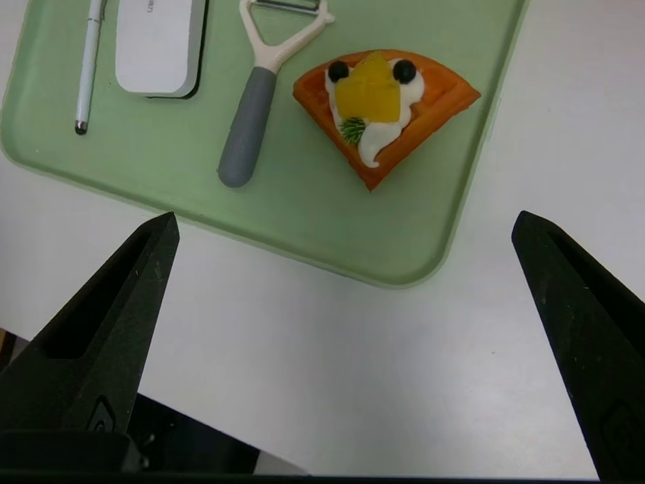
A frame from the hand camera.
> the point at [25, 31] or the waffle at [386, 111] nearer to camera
waffle at [386, 111]
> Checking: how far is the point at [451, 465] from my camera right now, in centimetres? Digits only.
28.6
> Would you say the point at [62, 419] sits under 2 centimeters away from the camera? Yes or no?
no
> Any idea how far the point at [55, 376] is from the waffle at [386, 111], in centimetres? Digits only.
22.2
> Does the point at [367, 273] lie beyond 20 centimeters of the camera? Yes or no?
yes
